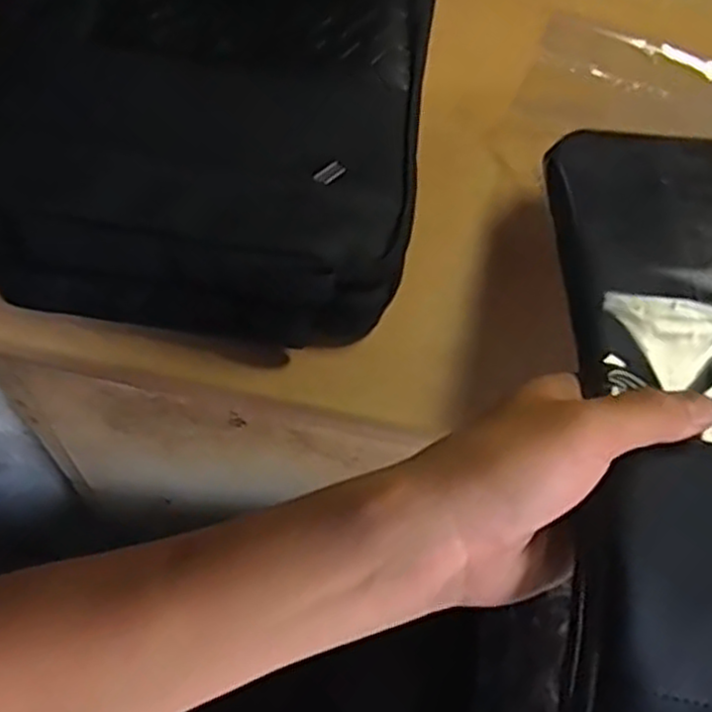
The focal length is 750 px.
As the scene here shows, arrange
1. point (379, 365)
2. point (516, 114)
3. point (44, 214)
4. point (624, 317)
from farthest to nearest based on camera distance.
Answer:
point (516, 114) > point (379, 365) > point (44, 214) > point (624, 317)

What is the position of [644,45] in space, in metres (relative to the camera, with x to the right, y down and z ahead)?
(0.208, -0.228, 0.542)

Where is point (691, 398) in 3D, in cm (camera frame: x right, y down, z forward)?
(12.3, 1.4, 28.9)

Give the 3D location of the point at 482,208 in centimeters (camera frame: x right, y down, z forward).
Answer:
(7.7, -9.2, 45.9)

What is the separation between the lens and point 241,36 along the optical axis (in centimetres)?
46.3

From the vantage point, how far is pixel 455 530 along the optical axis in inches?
10.40

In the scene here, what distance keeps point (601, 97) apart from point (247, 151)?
10.25 inches

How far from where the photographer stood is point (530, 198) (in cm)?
46.9

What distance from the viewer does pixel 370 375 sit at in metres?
0.410

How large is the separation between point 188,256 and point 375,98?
160mm

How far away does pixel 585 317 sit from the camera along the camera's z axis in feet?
1.100

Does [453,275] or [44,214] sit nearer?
[44,214]

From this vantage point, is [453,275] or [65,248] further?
[453,275]

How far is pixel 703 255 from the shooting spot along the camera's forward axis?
14.24 inches

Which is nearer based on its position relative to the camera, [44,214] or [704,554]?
[704,554]

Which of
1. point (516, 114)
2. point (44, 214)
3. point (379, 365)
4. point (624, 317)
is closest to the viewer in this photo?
point (624, 317)

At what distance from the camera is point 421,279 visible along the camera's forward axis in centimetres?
43.3

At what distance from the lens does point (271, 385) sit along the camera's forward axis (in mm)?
404

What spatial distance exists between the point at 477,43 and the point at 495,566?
394 mm

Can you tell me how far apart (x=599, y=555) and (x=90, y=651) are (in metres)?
0.186

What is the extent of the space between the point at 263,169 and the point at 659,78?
0.997 ft

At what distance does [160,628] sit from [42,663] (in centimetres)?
4.7

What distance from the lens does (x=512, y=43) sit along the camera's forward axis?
0.532 metres
